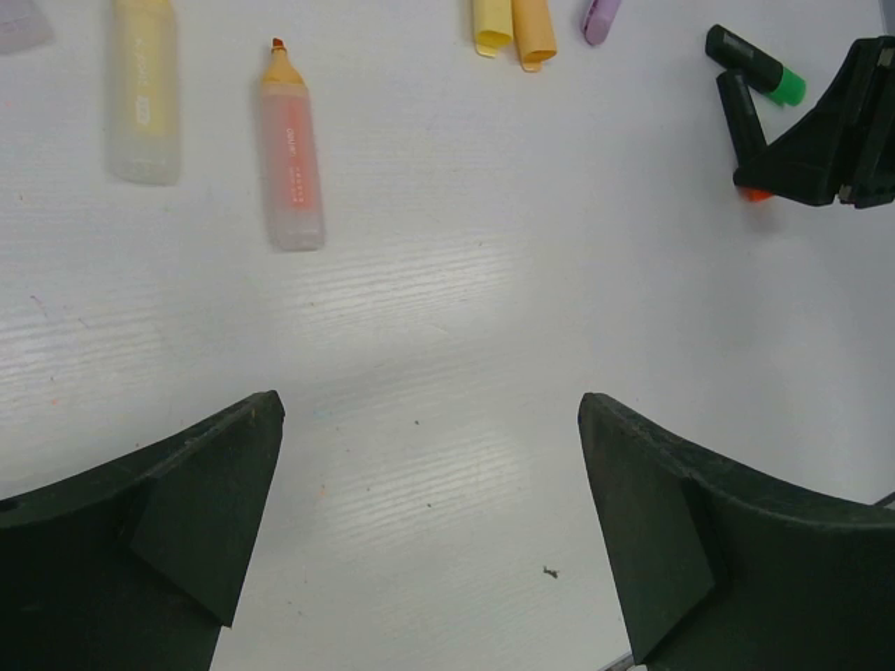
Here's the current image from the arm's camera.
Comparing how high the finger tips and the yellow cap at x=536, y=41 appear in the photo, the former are lower.
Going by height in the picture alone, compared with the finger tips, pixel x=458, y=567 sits lower.
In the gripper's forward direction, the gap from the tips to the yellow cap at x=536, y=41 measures 26.5 centimeters.
